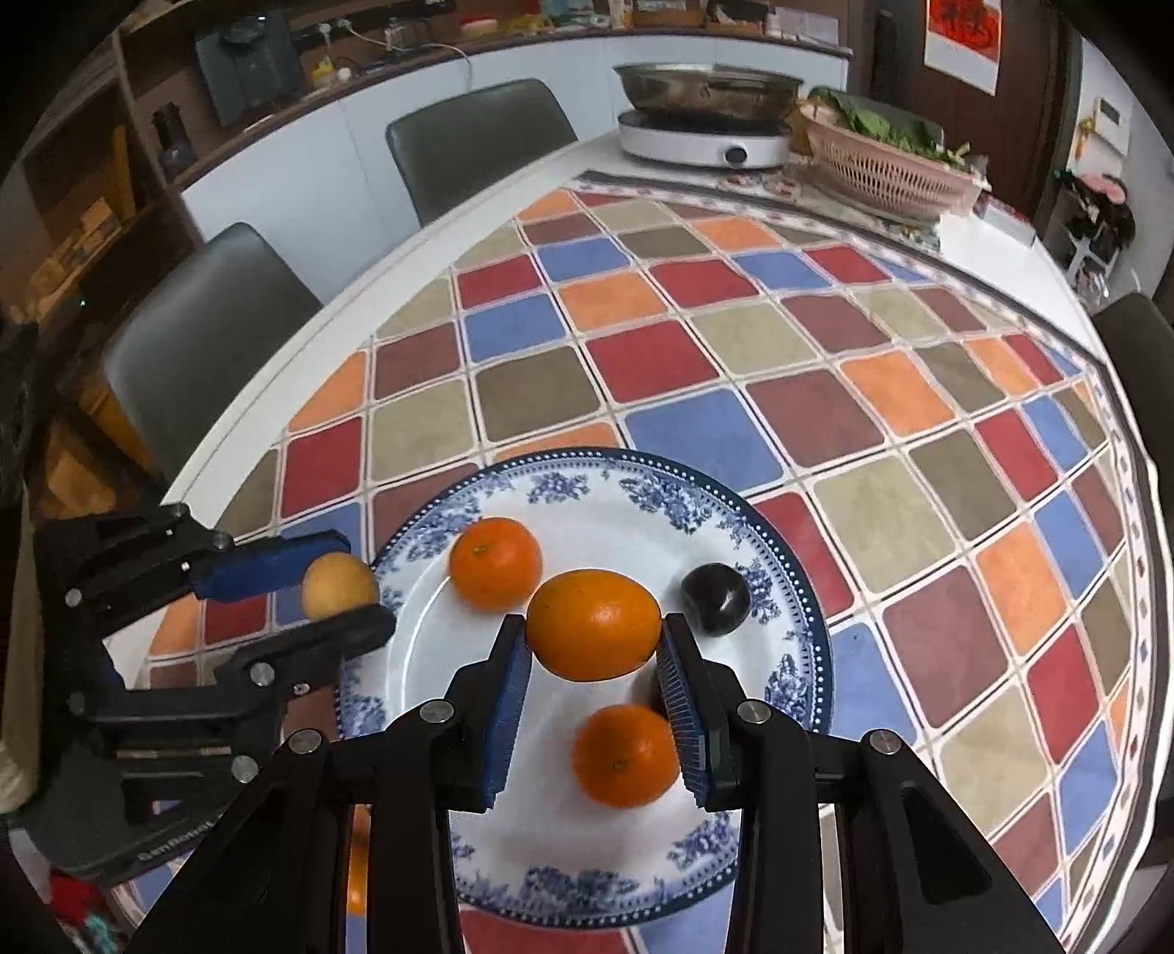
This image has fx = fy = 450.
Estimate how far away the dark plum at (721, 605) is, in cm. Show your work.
Physical size ≈ 2.9 cm
Edge pixels: (705, 564), (732, 632)
Size in pixels = sqrt((732 - 705)^2 + (632 - 564)^2) = 73 px
Depth = focal length * physical size / size in pixels = 450 * 2.9 / 73 = 17.9 cm
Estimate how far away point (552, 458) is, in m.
0.23
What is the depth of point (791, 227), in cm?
36.6
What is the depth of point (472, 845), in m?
0.14
